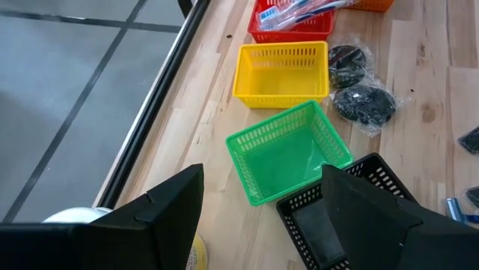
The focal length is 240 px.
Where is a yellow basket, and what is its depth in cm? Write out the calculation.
Location: (281, 79)
Edge pixels: (279, 43), (281, 107)
Size in pixels = √((281 − 279)² + (107 − 43)²) = 64 px
Real size ≈ 11.5 cm
Distance = focal length × real size ÷ size in pixels = 240 × 11.5 ÷ 64 = 43.1 cm
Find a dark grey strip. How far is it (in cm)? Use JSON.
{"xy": [13, 210], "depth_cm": 145.9}
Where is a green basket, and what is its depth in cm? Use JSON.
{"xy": [281, 149], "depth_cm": 40.5}
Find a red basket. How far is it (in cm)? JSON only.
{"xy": [303, 33], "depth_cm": 42.8}
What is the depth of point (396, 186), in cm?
31.5
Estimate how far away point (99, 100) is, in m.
1.687
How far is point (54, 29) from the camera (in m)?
2.149
